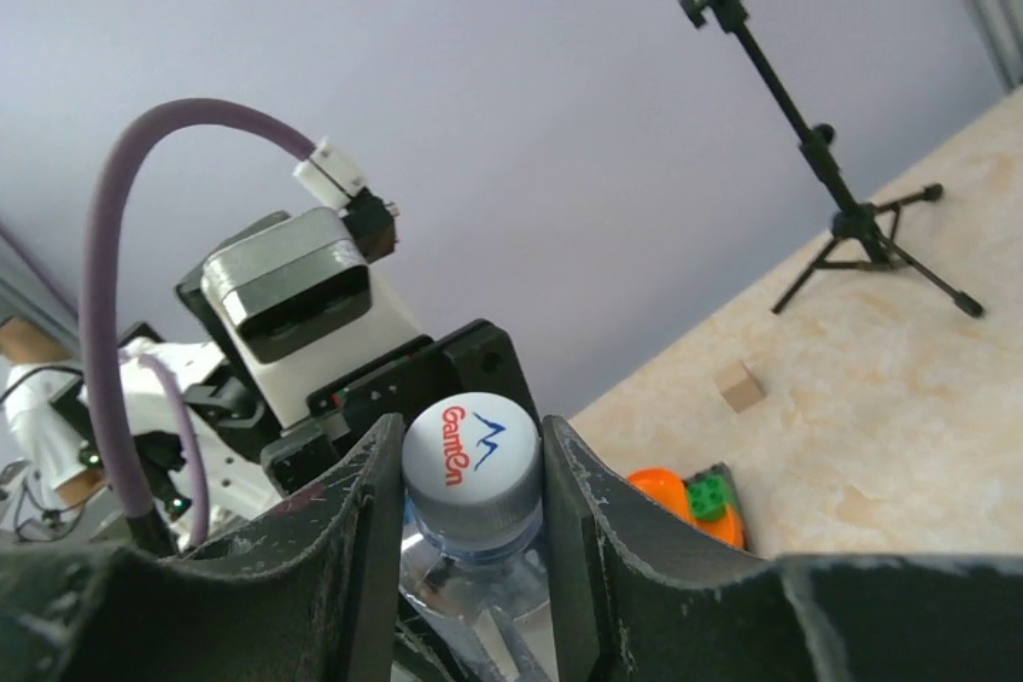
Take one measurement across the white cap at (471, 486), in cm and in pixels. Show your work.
True size ≈ 3.4 cm
Opposite edges: (471, 392), (471, 550)
Apparent size = 550 − 392 = 158 px
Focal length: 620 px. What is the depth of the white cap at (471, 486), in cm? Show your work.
Distance = focal length × true size ÷ apparent size = 620 × 3.4 ÷ 158 = 13.3 cm
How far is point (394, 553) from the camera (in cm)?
11.1
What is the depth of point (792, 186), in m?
0.722
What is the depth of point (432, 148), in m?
0.681
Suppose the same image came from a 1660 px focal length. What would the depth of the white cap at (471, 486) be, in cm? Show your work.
Distance = focal length × true size ÷ apparent size = 1660 × 3.4 ÷ 158 = 35.7 cm
